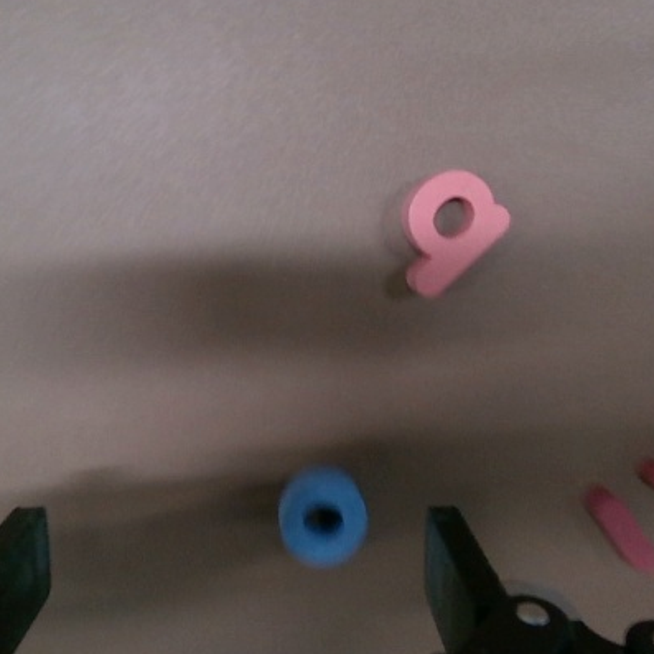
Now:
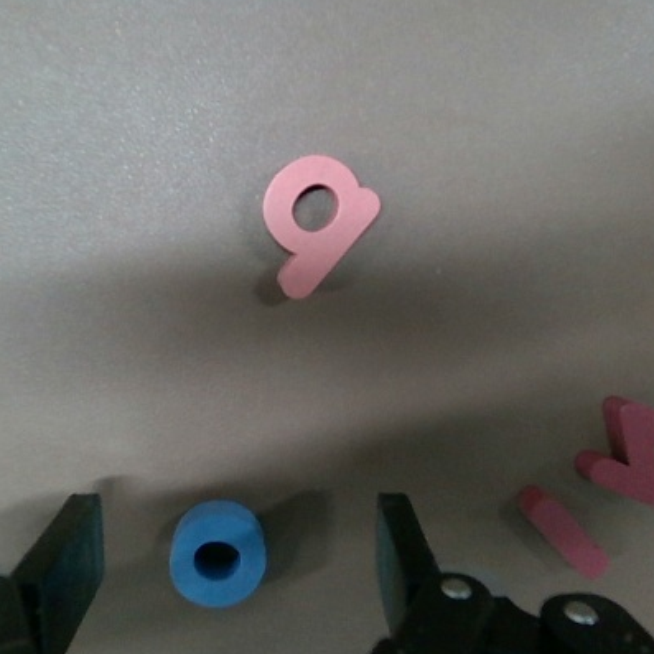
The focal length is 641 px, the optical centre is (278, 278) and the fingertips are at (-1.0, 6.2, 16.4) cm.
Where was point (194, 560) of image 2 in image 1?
[303, 520]
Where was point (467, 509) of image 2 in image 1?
[534, 502]
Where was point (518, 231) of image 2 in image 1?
[618, 259]
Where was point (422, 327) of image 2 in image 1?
[525, 334]
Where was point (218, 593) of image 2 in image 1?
[323, 553]
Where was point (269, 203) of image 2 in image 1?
[414, 208]
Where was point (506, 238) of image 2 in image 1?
[608, 263]
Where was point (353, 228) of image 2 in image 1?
[483, 239]
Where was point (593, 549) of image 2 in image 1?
[649, 548]
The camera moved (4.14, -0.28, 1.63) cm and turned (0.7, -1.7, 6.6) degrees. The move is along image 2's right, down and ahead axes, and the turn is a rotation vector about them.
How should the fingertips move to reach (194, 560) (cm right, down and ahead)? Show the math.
Match in image 1: (303, 520)
Lens distortion: small
Corrected for the turn = (303, 520) rotated by (-0.7, 1.7, -6.6) degrees = (351, 524)
Shift in x = 351 - 194 = 157 px
Pixels from centre = 351 - 278 = 73 px
Depth = (focal length * move right - pixels from centre * move ahead) / shift = (641 * 4.14 - 73 * 1.63) / 157 = (2653.74 - 118.99) / 157 = 2534.75 / 157 = 16.1 cm
Right of the camera = (x - centre x) * depth / focal length = (194 - 278) * 16.1 / 641 = -2.1 cm
Down from the camera = (y - centre y) * depth / focal length = (560 - 278) * 16.1 / 641 = 7.1 cm
Offset = (right, down, depth) - fingertips = (-2.1, 7.1, 16.1) - (-1.0, 6.2, 16.4) = (-1.1, 0.9, -0.3) cm
Between the fingers? yes
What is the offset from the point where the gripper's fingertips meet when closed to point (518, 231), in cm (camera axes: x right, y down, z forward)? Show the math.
Match in image 1: (618, 259)
Lens distortion: small
Corrected for the turn = (618, 259) rotated by (-0.7, 1.7, -6.6) degrees = (638, 226)
Shift in x = 638 - 518 = 120 px
Pixels from centre = 638 - 278 = 360 px
Depth = (focal length * move right - pixels from centre * move ahead) / shift = (641 * 4.14 - 360 * 1.63) / 120 = (2653.74 - 586.8) / 120 = 2066.94 / 120 = 17.2 cm
Right of the camera = (x - centre x) * depth / focal length = (518 - 278) * 17.2 / 641 = 6.4 cm
Down from the camera = (y - centre y) * depth / focal length = (231 - 278) * 17.2 / 641 = -1.3 cm
Offset = (right, down, depth) - fingertips = (6.4, -1.3, 17.2) - (-1.0, 6.2, 16.4) = (7.4, -7.5, 0.8) cm
Between the fingers? no
